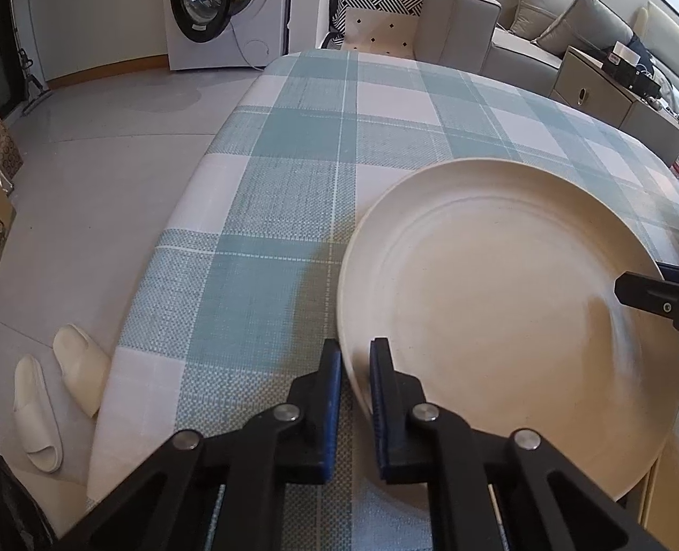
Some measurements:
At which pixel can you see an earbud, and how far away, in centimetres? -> This photo doesn't show any earbud.
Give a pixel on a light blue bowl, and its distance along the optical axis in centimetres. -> The camera can't see the light blue bowl from here.
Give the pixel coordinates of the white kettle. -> I can't see the white kettle here.
